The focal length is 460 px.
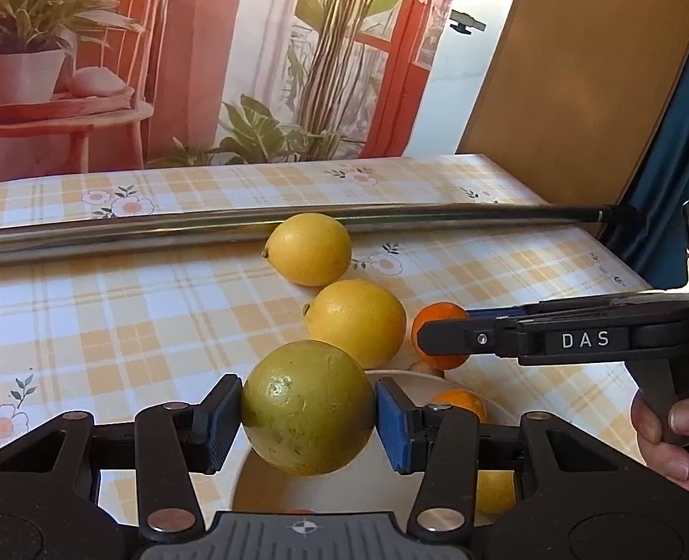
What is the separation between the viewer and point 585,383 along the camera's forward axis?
334 mm

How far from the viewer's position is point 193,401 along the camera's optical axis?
0.23 metres

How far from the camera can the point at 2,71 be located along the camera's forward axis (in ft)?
1.48

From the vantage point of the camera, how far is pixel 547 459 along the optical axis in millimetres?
75

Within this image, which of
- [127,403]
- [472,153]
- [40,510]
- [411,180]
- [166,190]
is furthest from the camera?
[472,153]

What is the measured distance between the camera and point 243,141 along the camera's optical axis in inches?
28.37

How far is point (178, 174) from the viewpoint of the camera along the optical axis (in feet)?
1.36

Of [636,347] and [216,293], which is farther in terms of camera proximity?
[216,293]

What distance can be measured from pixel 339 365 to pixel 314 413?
1.5cm

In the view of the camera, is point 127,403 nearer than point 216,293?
Yes

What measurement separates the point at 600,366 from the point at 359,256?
0.782ft

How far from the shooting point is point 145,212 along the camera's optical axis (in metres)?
0.35

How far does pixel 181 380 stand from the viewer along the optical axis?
0.790ft

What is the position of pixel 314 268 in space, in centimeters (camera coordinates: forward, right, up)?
(30.6, -2.0, 0.8)

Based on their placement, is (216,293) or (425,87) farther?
(425,87)

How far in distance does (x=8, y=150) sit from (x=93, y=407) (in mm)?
556

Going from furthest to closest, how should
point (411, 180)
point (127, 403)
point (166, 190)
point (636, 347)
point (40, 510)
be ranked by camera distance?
point (411, 180), point (166, 190), point (127, 403), point (636, 347), point (40, 510)

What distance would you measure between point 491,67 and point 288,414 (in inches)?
27.89

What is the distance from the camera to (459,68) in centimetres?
105.3

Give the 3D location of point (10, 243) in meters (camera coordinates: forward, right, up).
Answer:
(0.247, -0.223, 0.024)

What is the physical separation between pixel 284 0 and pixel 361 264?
0.47 metres

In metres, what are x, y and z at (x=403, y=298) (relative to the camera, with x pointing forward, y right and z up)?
(0.355, 0.046, -0.014)

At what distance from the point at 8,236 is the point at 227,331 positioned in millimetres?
167
